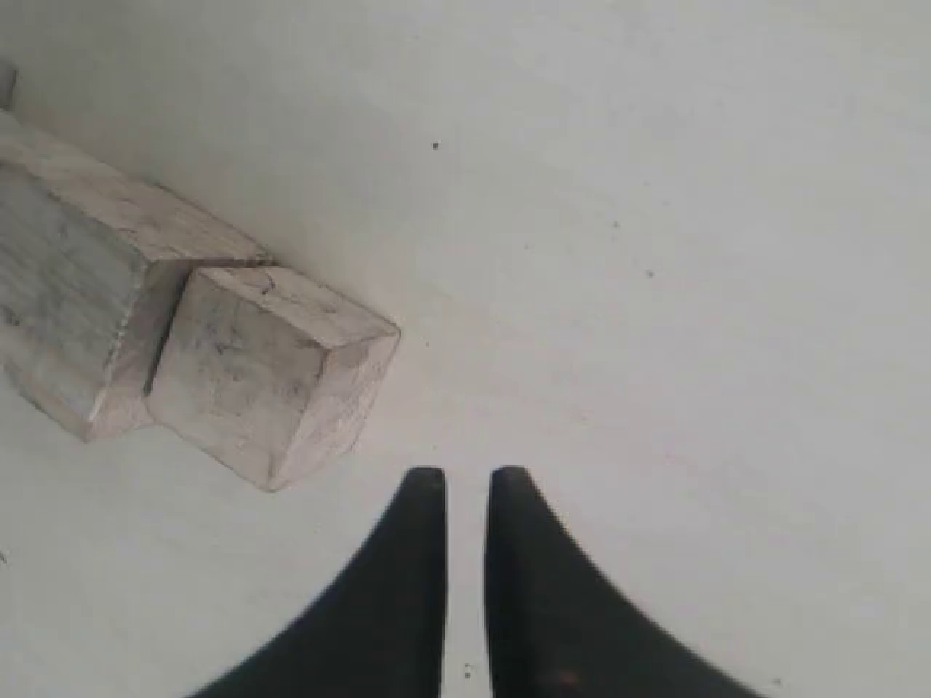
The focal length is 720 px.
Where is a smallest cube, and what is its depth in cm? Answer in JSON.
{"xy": [269, 372], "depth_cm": 16.2}
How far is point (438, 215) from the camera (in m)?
0.19
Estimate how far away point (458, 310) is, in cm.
18.9
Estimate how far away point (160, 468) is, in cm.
23.1
